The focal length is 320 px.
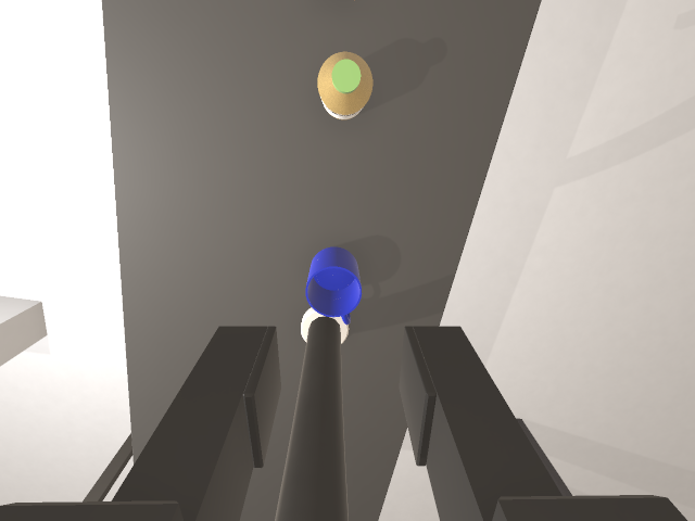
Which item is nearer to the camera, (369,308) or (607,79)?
(369,308)

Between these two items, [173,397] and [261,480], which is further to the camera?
[261,480]

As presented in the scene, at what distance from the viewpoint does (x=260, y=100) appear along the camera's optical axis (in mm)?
483

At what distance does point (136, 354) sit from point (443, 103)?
2.338ft

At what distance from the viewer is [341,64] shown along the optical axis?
33.0 cm

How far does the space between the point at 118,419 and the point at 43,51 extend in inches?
69.25

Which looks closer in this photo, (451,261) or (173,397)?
(451,261)

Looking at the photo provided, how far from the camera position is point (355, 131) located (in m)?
0.502

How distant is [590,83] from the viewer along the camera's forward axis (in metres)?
1.273

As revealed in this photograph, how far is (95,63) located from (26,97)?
12.11 inches

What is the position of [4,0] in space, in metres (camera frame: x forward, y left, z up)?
(1.129, 1.197, 0.909)

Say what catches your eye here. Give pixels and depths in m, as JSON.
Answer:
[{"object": "bottle", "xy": [344, 84], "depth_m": 0.336}, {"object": "mug", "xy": [333, 283], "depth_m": 0.585}]

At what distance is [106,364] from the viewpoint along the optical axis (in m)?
1.660

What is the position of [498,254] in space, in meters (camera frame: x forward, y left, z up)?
(1.513, -0.709, 0.028)

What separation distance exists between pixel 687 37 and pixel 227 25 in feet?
5.697

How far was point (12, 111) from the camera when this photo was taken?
1249mm

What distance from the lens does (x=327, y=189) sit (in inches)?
20.89

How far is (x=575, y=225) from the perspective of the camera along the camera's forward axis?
1.474 meters
